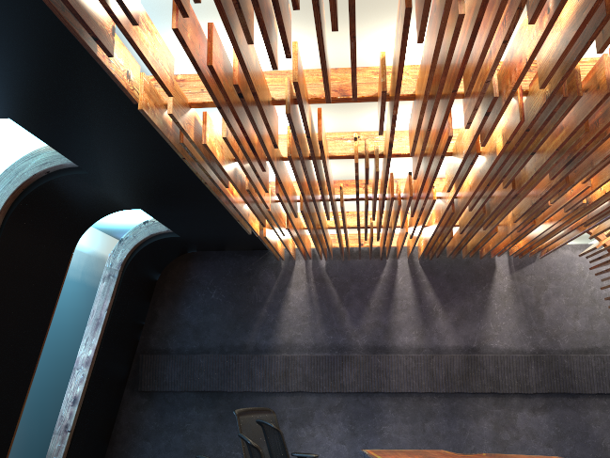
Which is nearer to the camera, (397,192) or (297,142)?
(297,142)

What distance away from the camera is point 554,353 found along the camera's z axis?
413 inches

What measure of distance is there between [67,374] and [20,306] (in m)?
4.42

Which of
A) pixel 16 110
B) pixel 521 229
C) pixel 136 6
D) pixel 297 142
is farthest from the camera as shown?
pixel 521 229

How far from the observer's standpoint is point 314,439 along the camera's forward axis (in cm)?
1054

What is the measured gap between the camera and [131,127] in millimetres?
4966

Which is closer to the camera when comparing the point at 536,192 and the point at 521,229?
the point at 536,192

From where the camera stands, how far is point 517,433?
10.4 metres

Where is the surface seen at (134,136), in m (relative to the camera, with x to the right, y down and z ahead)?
(-1.09, -0.59, 5.18)

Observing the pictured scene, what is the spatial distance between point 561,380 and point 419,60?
6267 mm

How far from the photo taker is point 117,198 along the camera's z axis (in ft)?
23.6

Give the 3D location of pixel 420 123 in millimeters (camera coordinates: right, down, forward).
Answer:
(635, -582, 4544)

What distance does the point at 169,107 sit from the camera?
4273 millimetres

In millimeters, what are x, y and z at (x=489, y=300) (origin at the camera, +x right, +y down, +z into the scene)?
(2297, 872, 10650)

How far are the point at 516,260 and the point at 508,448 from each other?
2.25 metres

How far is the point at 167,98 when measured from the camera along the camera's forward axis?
4.69 m

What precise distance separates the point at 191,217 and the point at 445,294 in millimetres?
3932

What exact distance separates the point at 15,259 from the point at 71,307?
15.8 feet

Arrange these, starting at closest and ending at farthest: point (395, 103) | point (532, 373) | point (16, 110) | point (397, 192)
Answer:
1. point (395, 103)
2. point (16, 110)
3. point (397, 192)
4. point (532, 373)

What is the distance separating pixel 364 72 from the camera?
4638 millimetres

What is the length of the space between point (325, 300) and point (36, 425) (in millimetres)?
3826

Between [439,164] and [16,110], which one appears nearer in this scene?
[16,110]

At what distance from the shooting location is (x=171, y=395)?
10.7 m
